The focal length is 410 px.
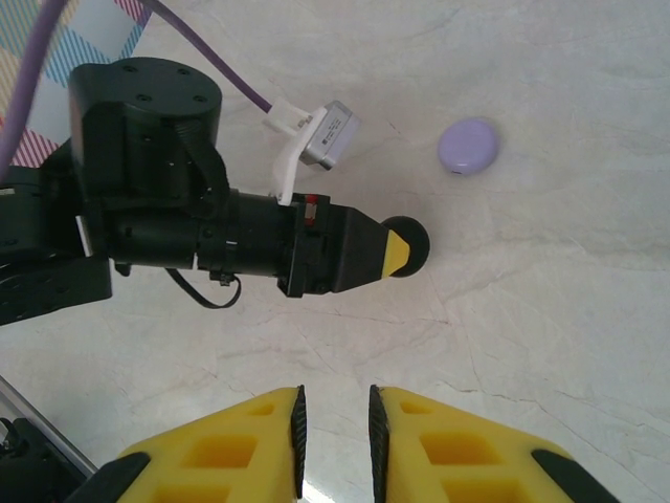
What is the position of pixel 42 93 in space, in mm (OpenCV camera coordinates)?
(-454, -251, 643)

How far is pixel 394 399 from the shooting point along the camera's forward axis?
81 millimetres

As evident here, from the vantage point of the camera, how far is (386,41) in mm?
447

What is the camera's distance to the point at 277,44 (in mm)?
525

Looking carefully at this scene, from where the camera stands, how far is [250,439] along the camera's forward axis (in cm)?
6.8

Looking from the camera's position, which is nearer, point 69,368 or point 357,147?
point 357,147

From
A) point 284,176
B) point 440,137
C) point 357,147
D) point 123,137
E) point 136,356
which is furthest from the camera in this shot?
point 136,356

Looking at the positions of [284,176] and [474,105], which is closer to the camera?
[284,176]

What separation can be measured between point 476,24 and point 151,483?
46.4cm

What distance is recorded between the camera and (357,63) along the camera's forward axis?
1.497 feet

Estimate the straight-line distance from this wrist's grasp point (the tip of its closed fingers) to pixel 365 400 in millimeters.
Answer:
267

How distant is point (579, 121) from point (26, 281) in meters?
0.396

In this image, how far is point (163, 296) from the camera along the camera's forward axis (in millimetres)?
483

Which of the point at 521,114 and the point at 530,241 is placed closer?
the point at 530,241

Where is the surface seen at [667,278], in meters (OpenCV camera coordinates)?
(0.230, 0.017, 0.277)

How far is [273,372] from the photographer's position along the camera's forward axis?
1.275ft

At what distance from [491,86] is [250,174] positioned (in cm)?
26.9

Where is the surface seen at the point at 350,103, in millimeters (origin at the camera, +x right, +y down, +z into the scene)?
(22, -162, 444)

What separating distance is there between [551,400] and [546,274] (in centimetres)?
9.2

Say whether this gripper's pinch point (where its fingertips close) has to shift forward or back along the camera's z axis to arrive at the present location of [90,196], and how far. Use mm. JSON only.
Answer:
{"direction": "forward", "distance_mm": 113}

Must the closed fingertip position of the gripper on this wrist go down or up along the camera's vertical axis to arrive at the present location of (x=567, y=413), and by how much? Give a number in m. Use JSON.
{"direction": "down", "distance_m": 0.075}

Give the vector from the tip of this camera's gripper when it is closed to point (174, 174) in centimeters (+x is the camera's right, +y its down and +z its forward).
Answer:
(-8.3, -7.6, 12.1)

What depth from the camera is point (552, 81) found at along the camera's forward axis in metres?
0.352

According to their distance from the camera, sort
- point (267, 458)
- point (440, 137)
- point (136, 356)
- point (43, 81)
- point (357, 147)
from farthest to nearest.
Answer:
point (43, 81), point (136, 356), point (357, 147), point (440, 137), point (267, 458)

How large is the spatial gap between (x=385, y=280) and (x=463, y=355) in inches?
3.58

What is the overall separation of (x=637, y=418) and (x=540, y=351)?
2.62 inches

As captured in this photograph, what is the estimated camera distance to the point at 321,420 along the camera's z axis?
1.162 feet
